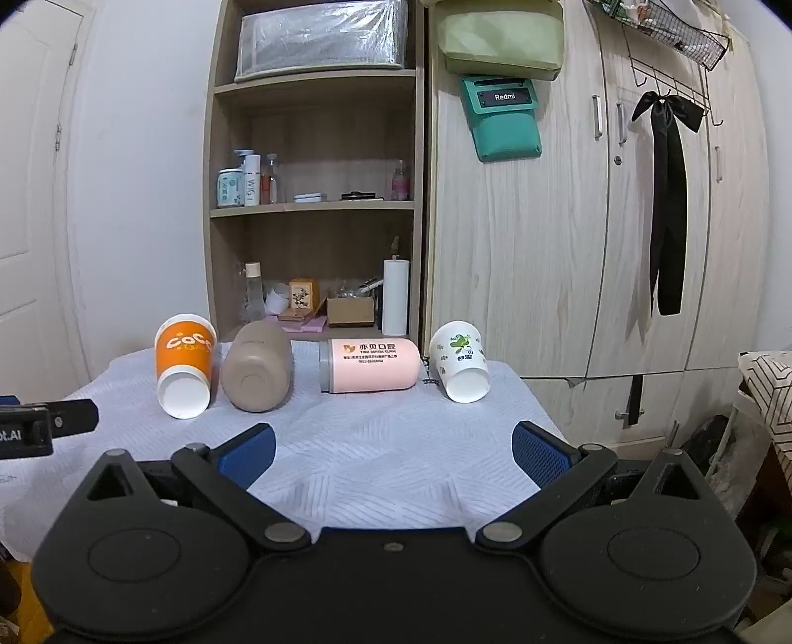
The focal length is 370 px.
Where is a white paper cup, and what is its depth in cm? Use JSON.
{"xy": [458, 356], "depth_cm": 40.4}
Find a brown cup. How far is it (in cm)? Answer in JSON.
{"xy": [257, 367], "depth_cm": 35.0}
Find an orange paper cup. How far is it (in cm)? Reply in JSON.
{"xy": [185, 341], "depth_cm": 37.9}
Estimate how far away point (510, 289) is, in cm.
71.5
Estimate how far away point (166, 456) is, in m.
0.280
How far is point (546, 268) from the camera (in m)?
0.699
